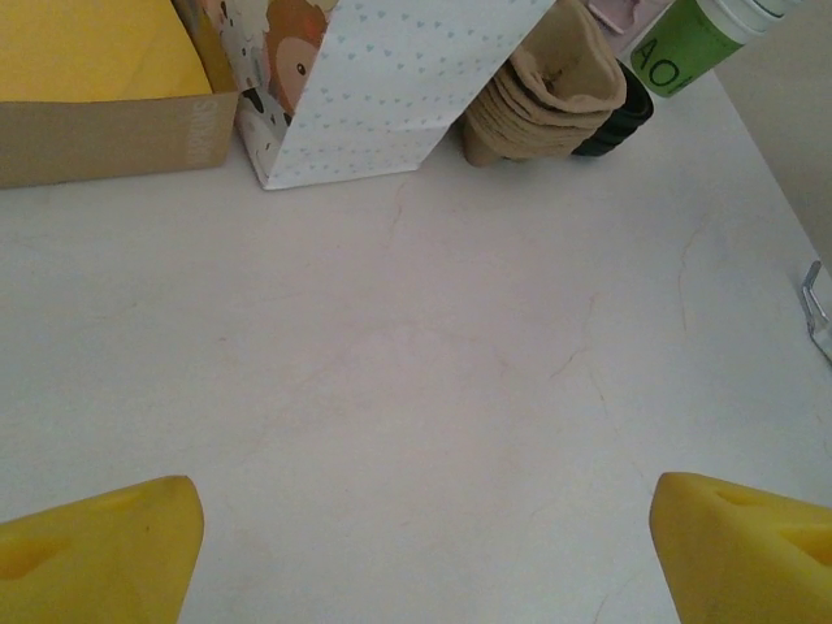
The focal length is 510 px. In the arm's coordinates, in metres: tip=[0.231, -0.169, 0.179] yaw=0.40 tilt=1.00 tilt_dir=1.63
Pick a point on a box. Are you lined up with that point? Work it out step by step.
Box: at (53, 142)
Spot straight below the gripper: (251, 540)
Gap right in the image ≈ -0.112 m
Gap up in the image ≈ 0.152 m
Image right, in the arm's axes = (cos(yaw), sin(yaw)) = (cos(0.40), sin(0.40)) = (0.921, 0.389)
Image up, in the arm's axes = (-sin(yaw), cos(yaw)) = (-0.389, 0.921)
Move = gap right · image right + gap up · image up = -0.112 · (0.921, 0.389) + 0.152 · (-0.389, 0.921) = (-0.162, 0.096) m
New position = tip + move = (0.231, -0.169) + (-0.162, 0.096) = (0.069, -0.073) m
Distance to move = √((-0.162)² + 0.096²) = 0.188 m
Lined up (within 0.02 m)? 0.188 ≥ 0.02, so no
